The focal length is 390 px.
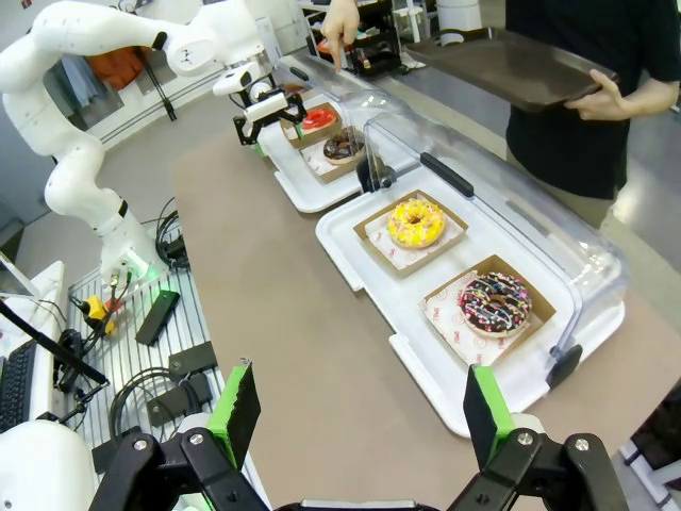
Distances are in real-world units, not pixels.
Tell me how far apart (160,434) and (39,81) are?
76.8 cm

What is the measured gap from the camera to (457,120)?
2.350 meters

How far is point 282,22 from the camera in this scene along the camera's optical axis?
360.9 cm

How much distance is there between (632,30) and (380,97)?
0.463m

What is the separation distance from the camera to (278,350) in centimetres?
56.3

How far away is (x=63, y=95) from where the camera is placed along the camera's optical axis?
303.6 centimetres

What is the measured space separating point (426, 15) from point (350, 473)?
333.7cm

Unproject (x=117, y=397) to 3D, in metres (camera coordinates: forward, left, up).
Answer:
(0.706, 0.487, -0.292)

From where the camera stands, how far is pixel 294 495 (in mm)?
419

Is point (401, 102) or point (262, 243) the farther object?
point (262, 243)

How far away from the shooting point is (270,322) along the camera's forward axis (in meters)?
0.600

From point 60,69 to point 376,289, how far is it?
13.914 ft

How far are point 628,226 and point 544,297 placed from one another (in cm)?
159.4

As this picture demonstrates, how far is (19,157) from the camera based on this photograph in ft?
9.140

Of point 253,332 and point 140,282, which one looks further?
point 140,282

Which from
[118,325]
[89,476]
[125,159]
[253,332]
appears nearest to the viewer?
[89,476]

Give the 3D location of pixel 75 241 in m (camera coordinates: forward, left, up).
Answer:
(2.682, 2.226, 0.186)

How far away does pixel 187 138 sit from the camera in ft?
10.464

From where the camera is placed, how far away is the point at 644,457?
84.7 cm

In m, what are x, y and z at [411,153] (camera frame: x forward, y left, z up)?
(0.484, -0.091, 0.143)

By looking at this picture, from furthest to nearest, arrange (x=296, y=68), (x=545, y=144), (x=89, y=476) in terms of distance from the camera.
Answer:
1. (x=296, y=68)
2. (x=545, y=144)
3. (x=89, y=476)

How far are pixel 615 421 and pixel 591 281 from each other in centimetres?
21.1

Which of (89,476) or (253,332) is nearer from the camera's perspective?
(89,476)
